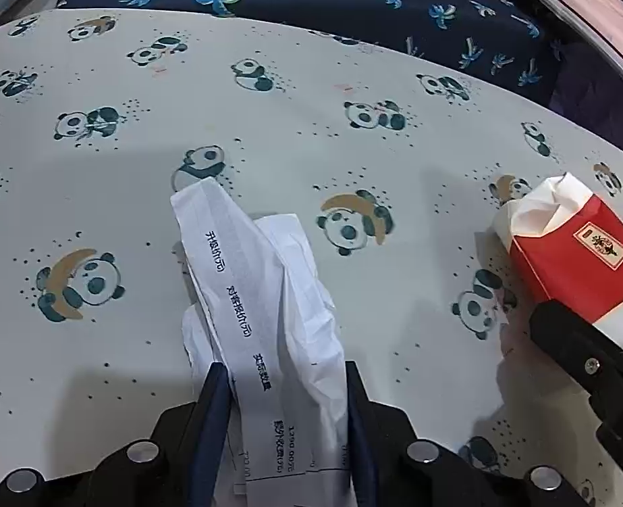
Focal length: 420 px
> What distance separates the spot at pixel (591, 333) from the camera (centimeters)? A rough figure will do.
Around 12 centimetres.
> Pick the farther one: the spot at pixel (102, 247) or the spot at pixel (81, 501).
The spot at pixel (102, 247).
> How much distance separates the camera from the spot at pixel (403, 35) (centimeters)? A rough figure will do.
Around 42 centimetres.
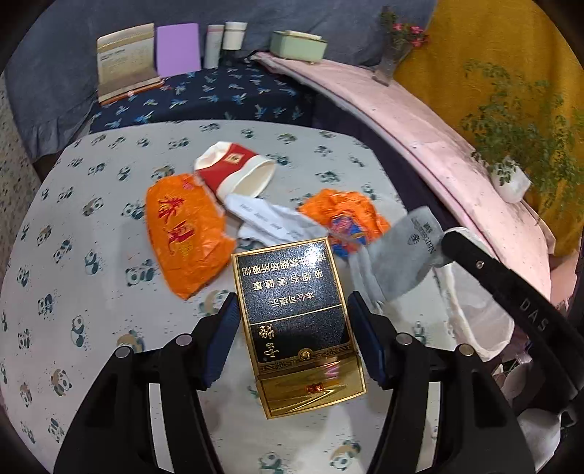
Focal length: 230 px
> What distance separates the spot at pixel (403, 157) from the camera (centimeters)? A rough figure will do.
Around 44 centimetres.
> Pick the farther one: the spot at pixel (292, 127) or the spot at pixel (304, 120).
The spot at pixel (304, 120).
> How much distance separates the camera from the spot at pixel (306, 224) (centimeters)? A rough figure will do.
Around 24 centimetres.
